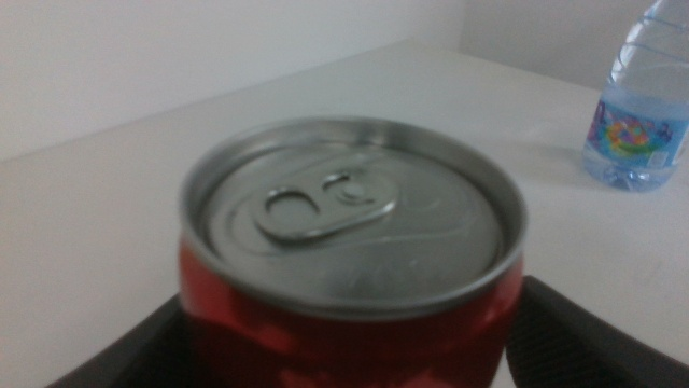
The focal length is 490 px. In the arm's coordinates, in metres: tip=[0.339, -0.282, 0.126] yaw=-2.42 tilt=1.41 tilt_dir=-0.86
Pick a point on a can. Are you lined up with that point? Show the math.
Can: pixel (350, 248)
Going straight down, the gripper lands at: (354, 382)
Offset right in the image ≈ 0.004 m
Offset up in the image ≈ 0.122 m
Image right, in the arm's axes = (cos(yaw), sin(yaw)) = (cos(-2.42), sin(-2.42)) = (-0.751, -0.661)
Image up, in the arm's axes = (-sin(yaw), cos(yaw)) = (0.661, -0.751)
Move = offset right × image right + offset up × image up = 0.004 × (-0.751, -0.661) + 0.122 × (0.661, -0.751) = (0.078, -0.094) m
Target = tip + move = (0.339, -0.282) + (0.078, -0.094) = (0.417, -0.376) m
Length of the move = √(0.078² + (-0.094)²) = 0.122 m
Lined up (within 0.02 m)? 0.122 ≥ 0.02, so no
